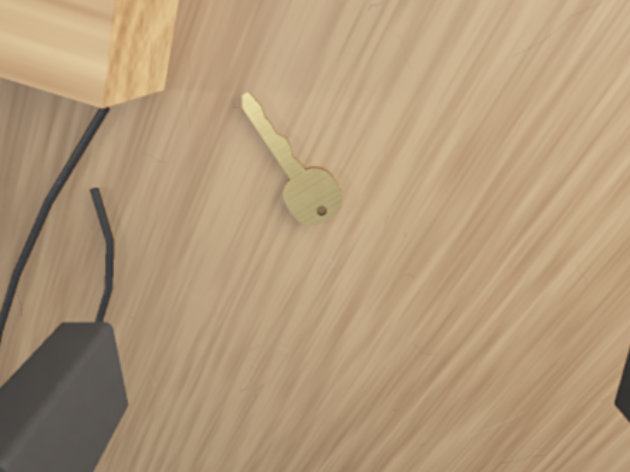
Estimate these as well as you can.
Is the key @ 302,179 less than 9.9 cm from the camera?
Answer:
No
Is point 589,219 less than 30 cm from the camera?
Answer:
Yes
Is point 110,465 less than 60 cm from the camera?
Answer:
Yes
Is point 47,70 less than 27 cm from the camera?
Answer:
Yes
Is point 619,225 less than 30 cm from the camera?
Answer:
Yes
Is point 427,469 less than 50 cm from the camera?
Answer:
Yes
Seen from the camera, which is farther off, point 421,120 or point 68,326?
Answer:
Point 421,120
